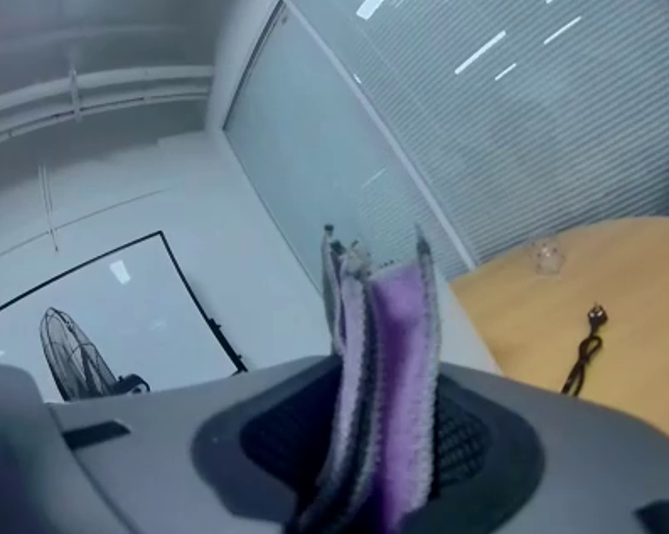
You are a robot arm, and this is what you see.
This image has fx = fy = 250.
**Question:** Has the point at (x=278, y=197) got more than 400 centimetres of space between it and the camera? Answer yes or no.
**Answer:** No.

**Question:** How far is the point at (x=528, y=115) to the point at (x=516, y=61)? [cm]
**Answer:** About 17.8 centimetres.

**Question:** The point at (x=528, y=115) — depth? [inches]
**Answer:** About 21.8 inches.

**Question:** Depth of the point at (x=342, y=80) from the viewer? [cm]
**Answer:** About 93.8 centimetres.

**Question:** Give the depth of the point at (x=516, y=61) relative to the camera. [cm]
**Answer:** About 49.3 centimetres.

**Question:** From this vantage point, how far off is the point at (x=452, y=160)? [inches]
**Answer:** About 31.6 inches.

